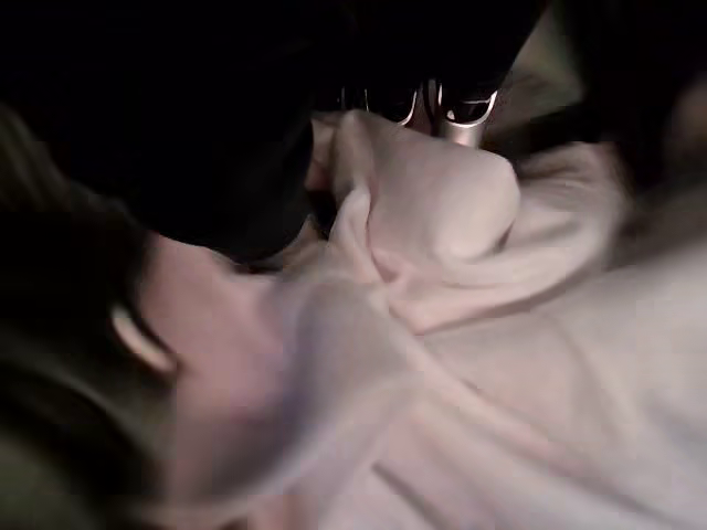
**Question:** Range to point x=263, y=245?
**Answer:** 8.3 cm.

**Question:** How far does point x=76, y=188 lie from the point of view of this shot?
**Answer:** 10.1 cm.

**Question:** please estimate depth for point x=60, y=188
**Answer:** 10.2 cm.

